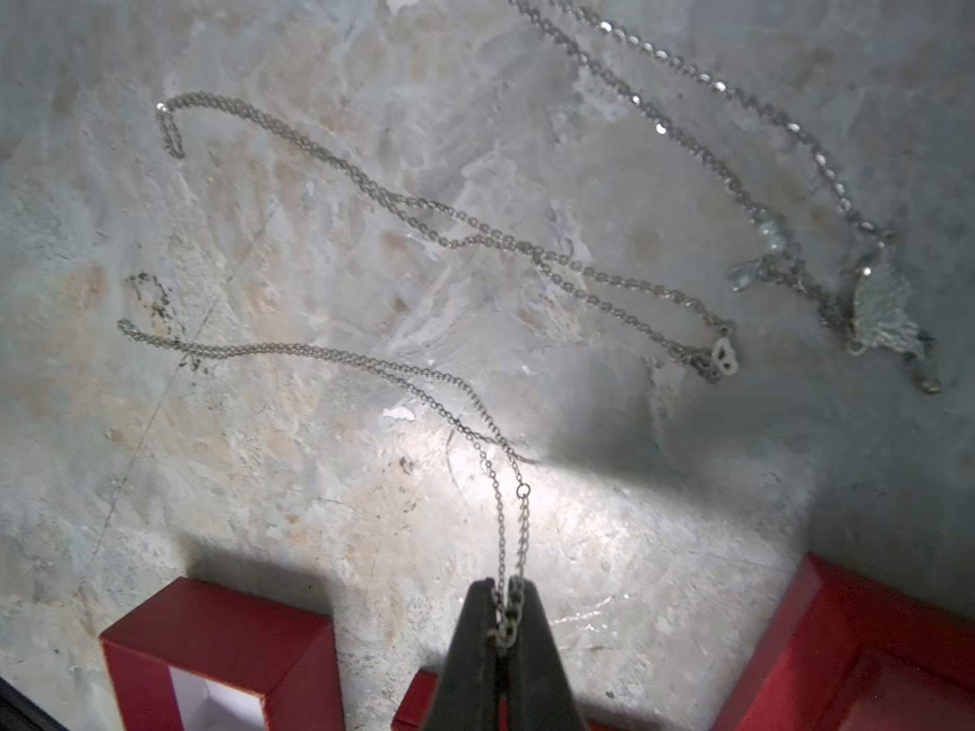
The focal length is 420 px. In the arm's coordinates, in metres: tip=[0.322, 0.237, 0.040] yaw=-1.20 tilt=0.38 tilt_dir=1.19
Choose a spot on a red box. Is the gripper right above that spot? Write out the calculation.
Red box: pixel (220, 661)
Spot straight below the gripper: (531, 521)
Offset right in the picture ≈ -0.102 m
Offset up in the picture ≈ -0.052 m
Picture right, in the arm's axes = (cos(yaw), sin(yaw)) = (cos(-1.20), sin(-1.20)) = (0.362, -0.932)
Picture up, in the arm's axes = (-sin(yaw), cos(yaw)) = (0.932, 0.362)
Move = offset right · picture right + offset up · picture up = -0.102 · (0.362, -0.932) + (-0.052) · (0.932, 0.362) = (-0.085, 0.076) m
New position = tip + move = (0.322, 0.237) + (-0.085, 0.076) = (0.237, 0.313) m
Distance to move = √((-0.085)² + 0.076²) = 0.114 m
Lined up (within 0.02 m)? 0.114 ≥ 0.02, so no
